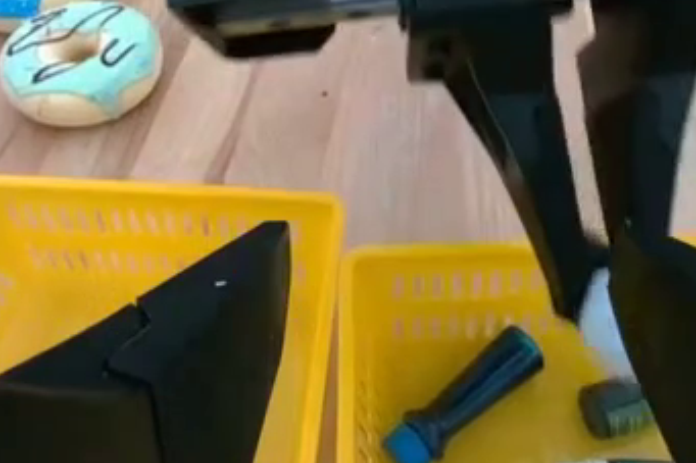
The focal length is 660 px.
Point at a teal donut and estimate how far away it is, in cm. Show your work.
Pixel: (82, 52)
Edge pixels: (12, 35), (155, 76)
Apparent size = √((155 − 12)² + (76 − 35)²) = 149 px
Actual size ≈ 7.9 cm
Distance = focal length × actual size / apparent size = 660 × 7.9 / 149 = 35.0 cm
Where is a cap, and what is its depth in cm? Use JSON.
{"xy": [405, 445], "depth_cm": 21.9}
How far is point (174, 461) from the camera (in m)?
0.064
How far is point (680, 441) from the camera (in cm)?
8.5
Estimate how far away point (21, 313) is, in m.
0.270
